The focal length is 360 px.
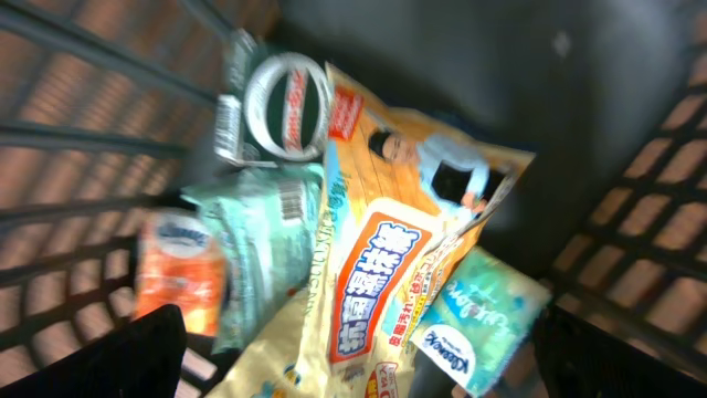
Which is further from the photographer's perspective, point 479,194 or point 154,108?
point 479,194

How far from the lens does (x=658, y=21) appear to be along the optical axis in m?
0.224

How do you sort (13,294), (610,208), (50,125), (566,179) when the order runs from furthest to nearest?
(566,179) > (610,208) > (13,294) > (50,125)

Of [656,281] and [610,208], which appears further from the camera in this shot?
[610,208]

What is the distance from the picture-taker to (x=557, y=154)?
9.43 inches

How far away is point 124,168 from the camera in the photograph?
0.578 ft

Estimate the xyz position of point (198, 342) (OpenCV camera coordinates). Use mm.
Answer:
(-105, 95, 237)

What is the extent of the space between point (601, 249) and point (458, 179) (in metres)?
0.097

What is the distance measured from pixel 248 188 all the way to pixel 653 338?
0.695 ft

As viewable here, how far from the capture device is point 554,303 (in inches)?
8.43

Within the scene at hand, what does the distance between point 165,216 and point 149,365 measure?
0.148m

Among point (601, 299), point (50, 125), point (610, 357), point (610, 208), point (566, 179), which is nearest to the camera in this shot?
point (610, 357)

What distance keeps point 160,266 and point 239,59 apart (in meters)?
0.130

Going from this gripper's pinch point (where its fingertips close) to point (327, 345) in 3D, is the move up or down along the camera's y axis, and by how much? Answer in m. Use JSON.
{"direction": "down", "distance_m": 0.041}

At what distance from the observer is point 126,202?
0.643ft

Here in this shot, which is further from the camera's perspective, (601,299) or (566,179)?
(566,179)

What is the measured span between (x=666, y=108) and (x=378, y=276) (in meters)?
0.212

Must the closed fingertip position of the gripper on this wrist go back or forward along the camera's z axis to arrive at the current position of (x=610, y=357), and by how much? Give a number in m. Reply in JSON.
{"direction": "back", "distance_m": 0.027}

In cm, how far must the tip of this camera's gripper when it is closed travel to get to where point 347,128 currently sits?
11.2

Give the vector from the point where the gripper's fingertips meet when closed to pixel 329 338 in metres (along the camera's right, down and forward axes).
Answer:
(-0.012, 0.038, 0.089)

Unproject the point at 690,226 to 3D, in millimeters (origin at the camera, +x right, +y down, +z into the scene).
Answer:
(162, 13, 172)

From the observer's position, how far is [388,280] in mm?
200

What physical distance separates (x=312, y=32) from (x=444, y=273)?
0.174 m

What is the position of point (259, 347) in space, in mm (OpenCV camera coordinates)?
(-53, 81, 195)

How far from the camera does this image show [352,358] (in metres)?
0.195

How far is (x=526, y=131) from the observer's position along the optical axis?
0.786ft

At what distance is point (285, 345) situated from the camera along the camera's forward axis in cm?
19.1
